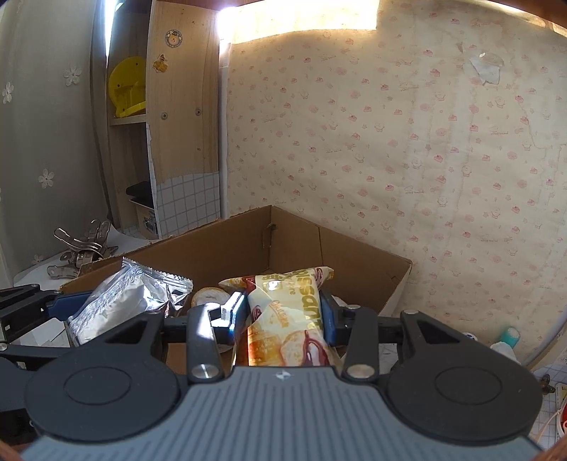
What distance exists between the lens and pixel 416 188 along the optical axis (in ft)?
0.91

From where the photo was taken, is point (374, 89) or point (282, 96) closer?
point (374, 89)

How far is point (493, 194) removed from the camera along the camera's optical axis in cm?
22.1

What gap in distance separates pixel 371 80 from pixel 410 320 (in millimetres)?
280

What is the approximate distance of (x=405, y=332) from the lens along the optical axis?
75 millimetres

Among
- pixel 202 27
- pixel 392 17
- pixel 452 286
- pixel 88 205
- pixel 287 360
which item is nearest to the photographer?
pixel 287 360

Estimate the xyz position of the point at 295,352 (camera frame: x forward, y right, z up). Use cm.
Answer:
(10.1, 0.5, -5.0)

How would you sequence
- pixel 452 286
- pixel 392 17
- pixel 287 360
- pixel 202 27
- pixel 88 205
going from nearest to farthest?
pixel 287 360 < pixel 392 17 < pixel 452 286 < pixel 202 27 < pixel 88 205

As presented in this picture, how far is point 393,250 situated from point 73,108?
1.854 feet

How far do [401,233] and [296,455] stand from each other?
31.2cm

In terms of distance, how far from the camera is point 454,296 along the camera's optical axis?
0.29 meters

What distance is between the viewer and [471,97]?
19.9 cm

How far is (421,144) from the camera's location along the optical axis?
0.833 ft

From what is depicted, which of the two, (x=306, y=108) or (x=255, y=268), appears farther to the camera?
(x=255, y=268)

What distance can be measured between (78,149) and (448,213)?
23.53 inches

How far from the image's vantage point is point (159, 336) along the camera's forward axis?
73 mm

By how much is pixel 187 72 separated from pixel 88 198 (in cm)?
33.1

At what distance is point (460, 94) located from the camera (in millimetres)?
205

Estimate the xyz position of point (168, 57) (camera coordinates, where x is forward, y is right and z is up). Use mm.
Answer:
(299, -169, 254)

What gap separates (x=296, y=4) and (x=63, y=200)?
528mm

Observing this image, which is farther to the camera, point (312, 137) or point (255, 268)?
point (255, 268)

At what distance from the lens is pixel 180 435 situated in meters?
0.04

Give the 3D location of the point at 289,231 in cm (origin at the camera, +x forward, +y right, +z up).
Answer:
(39.1, 0.7, 0.0)
